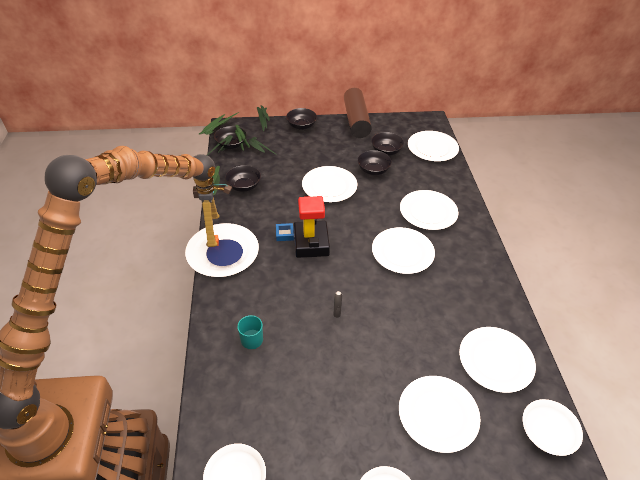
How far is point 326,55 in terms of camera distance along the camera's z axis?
381.4 centimetres

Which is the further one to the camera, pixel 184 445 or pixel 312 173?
pixel 312 173

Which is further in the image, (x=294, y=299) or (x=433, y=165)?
(x=433, y=165)

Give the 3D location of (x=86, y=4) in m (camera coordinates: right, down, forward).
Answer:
(-1.529, -1.542, 3.420)

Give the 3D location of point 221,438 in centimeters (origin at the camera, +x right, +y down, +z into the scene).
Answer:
(-30.7, 61.9, 162.8)

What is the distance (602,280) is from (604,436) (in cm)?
101.3

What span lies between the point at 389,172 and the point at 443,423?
1.270 metres

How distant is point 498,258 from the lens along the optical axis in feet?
7.116

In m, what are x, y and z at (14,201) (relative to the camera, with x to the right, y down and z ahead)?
(-2.056, -0.259, 3.516)

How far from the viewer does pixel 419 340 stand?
6.191ft

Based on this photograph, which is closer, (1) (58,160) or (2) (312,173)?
(1) (58,160)

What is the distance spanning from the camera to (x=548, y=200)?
361.4cm

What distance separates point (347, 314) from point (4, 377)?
3.644 feet

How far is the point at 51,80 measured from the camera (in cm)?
377.9

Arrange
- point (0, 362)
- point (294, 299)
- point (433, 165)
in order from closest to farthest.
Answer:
1. point (0, 362)
2. point (294, 299)
3. point (433, 165)

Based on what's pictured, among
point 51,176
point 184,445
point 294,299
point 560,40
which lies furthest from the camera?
point 560,40

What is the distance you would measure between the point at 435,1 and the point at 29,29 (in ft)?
9.039

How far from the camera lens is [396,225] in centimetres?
229.3

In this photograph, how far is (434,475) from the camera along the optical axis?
1.562 metres

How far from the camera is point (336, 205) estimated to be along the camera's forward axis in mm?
2376

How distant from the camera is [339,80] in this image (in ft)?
13.020

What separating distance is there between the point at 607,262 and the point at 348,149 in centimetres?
182.4

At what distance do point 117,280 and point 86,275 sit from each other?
0.639 ft
